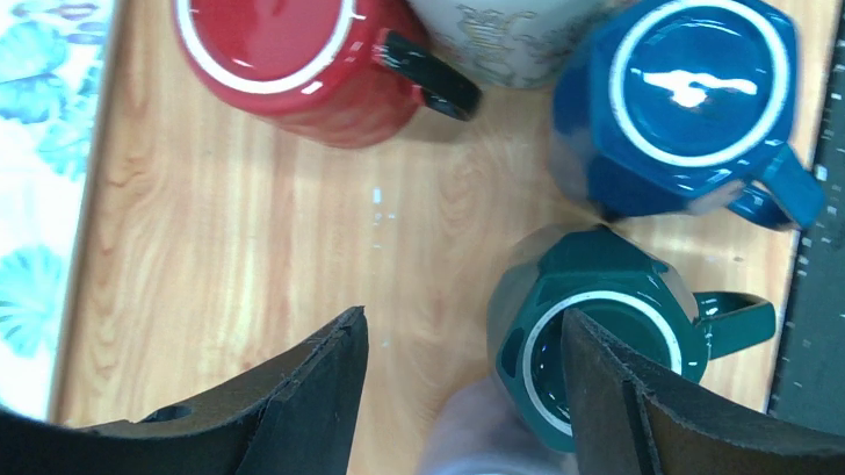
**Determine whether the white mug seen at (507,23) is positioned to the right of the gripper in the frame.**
Yes

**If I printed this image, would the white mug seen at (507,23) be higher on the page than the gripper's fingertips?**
Yes

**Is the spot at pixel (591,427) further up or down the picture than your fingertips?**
Down

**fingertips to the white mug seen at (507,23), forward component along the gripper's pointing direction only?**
8.4cm

